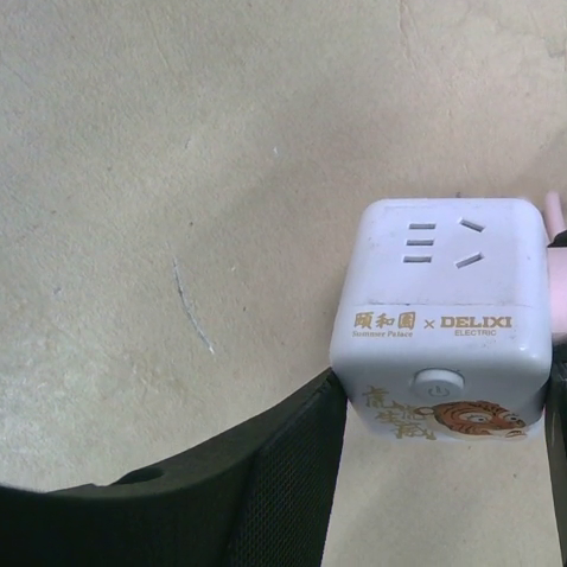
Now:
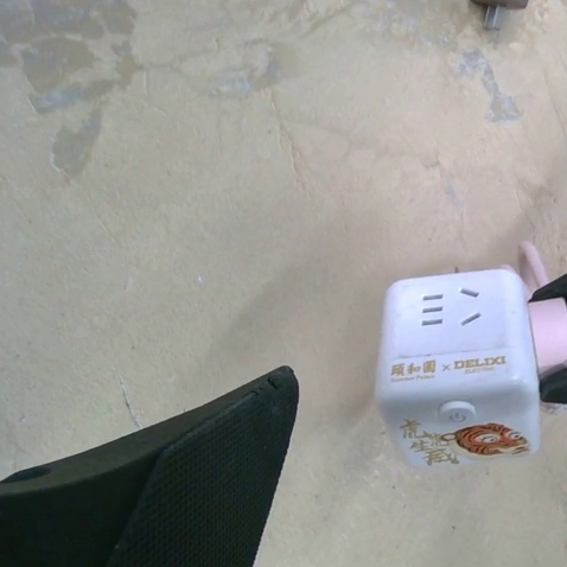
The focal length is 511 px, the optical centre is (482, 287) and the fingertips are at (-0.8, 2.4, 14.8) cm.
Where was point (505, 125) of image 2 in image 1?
out of view
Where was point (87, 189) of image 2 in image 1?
[146, 5]
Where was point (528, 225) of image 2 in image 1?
out of view
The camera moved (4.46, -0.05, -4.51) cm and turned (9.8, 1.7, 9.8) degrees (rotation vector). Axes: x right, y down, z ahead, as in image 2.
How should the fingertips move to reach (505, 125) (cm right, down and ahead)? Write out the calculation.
Match in image 1: out of view, so can't triangulate
Estimated depth ≈ 35.6 cm
Right of the camera = (x - centre x) · depth / focal length = (505 - 482) · 35.6 / 511 = 1.6 cm
Down from the camera = (y - centre y) · depth / focal length = (125 - 287) · 35.6 / 511 = -11.3 cm
From the fingertips = (right, down, depth) - fingertips = (1.6, -11.3, 35.6) - (-0.8, 2.4, 14.8) = (2.4, -13.7, 20.8) cm
Is that point where the fingertips would close? no
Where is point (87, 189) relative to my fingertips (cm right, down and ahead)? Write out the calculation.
Match in image 1: (146, 5)
Lens distortion: too large to triangulate
Estimated depth ≈ 22.0 cm
Right of the camera ≈ -17.3 cm
Down from the camera ≈ -4.3 cm
From the fingertips = (right, down, depth) - fingertips = (-17.3, -4.3, 22.0) - (-0.8, 2.4, 14.8) = (-16.5, -6.7, 7.2) cm
Is that point where the fingertips would close? no
